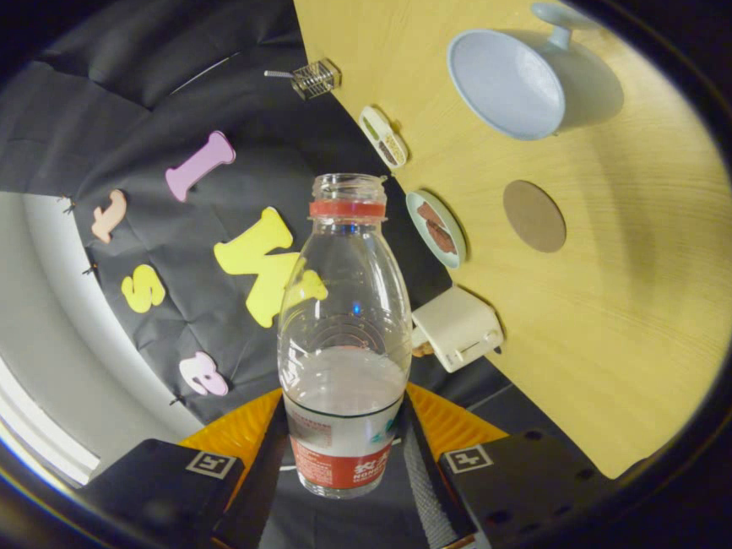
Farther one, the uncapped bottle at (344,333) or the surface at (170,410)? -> The surface at (170,410).
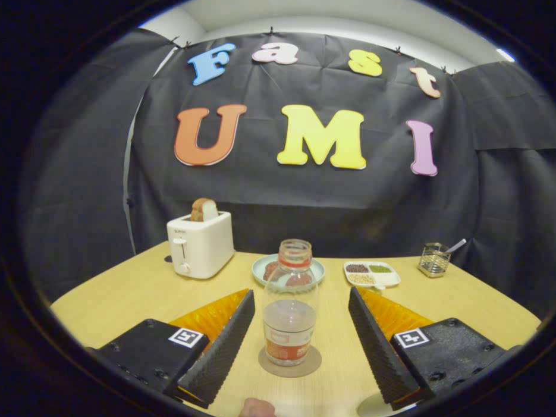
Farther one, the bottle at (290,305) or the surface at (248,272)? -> The surface at (248,272).
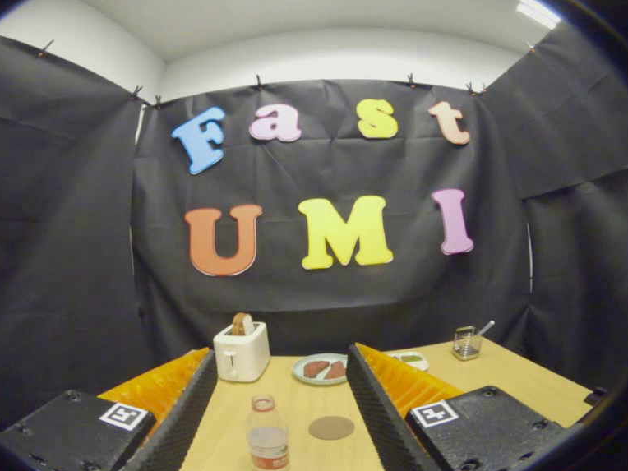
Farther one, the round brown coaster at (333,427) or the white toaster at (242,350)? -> The white toaster.
